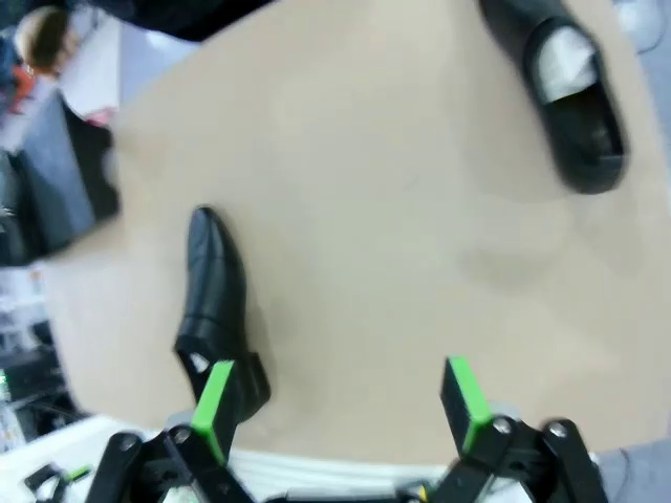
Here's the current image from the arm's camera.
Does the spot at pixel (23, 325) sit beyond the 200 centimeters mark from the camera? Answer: yes
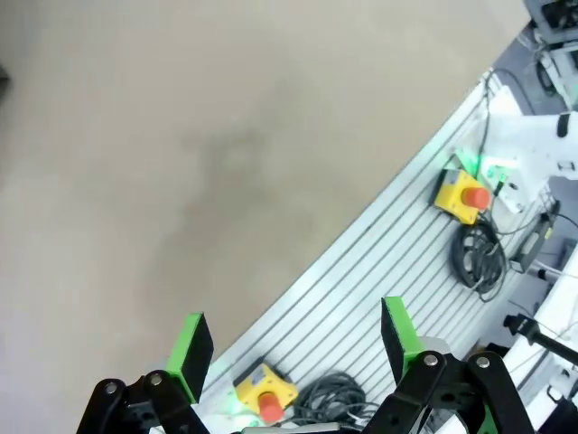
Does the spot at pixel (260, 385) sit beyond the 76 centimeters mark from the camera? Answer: no
